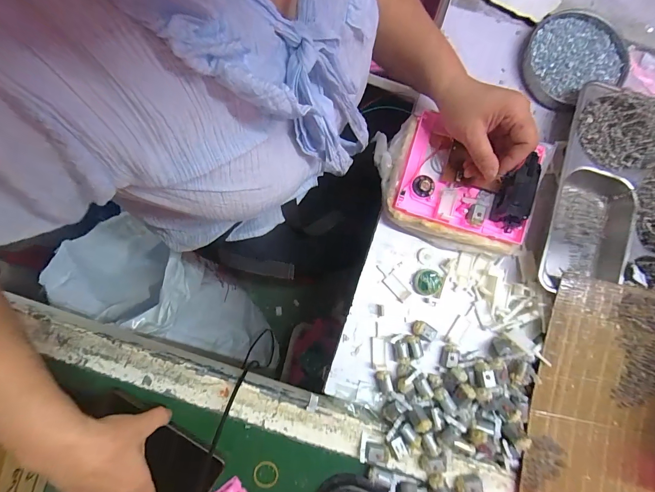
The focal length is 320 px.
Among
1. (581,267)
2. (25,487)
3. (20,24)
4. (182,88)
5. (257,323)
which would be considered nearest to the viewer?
(20,24)

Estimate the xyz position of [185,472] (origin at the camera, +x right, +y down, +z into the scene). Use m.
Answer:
(-0.180, 0.286, 0.383)

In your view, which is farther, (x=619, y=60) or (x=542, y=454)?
(x=619, y=60)

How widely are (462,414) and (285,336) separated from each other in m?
0.740

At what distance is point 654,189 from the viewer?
16.37 inches

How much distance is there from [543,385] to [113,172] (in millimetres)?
497

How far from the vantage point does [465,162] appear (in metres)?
0.395

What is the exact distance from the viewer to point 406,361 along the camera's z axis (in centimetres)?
40.5

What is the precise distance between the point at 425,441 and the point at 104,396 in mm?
429

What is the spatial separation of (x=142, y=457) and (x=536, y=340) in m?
0.475

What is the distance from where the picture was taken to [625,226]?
427mm

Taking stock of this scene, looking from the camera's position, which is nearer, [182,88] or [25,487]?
[182,88]

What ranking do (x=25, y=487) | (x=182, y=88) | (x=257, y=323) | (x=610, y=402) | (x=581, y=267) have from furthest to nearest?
(x=257, y=323) → (x=581, y=267) → (x=610, y=402) → (x=25, y=487) → (x=182, y=88)

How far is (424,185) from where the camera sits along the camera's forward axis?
40.9 cm

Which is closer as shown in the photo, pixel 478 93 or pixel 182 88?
pixel 182 88

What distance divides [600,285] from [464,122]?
25.6 cm

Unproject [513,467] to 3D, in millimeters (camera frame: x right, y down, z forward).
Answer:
(225, 270, 384)

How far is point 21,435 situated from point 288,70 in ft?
1.198

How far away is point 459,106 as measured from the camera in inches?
14.53

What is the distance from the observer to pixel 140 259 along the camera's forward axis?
83.2cm

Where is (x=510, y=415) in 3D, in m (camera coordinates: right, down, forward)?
(0.214, 0.201, 0.374)

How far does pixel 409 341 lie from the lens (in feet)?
1.330

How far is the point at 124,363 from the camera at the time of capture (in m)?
0.383
